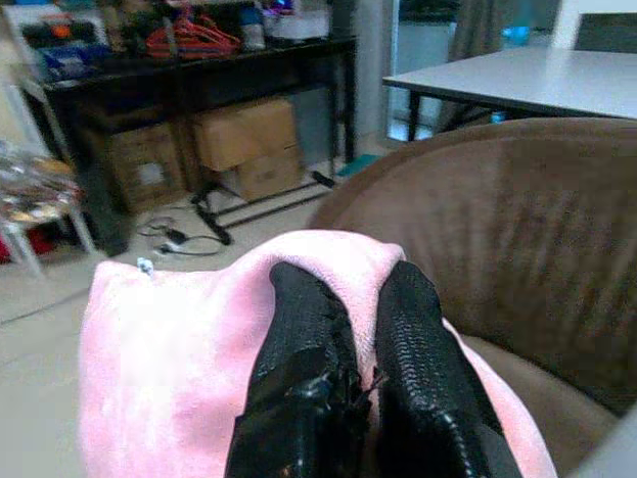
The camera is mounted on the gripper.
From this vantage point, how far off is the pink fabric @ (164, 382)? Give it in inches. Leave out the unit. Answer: 4.5
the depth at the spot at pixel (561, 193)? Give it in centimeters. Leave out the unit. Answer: 60.9
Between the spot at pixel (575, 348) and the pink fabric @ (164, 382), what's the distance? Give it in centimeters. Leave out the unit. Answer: 65.7
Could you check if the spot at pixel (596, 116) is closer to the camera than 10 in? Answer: No.
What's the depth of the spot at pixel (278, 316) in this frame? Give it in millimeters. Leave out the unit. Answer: 75
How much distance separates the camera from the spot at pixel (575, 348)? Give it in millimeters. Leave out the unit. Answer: 608
